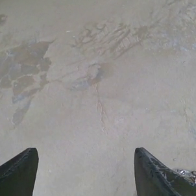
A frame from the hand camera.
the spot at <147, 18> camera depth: 0.332 metres
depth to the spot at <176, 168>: 0.242 metres
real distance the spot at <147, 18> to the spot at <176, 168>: 0.195 metres
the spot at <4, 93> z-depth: 0.301 metres
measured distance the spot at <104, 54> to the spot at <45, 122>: 0.109 metres
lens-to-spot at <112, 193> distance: 0.238 metres
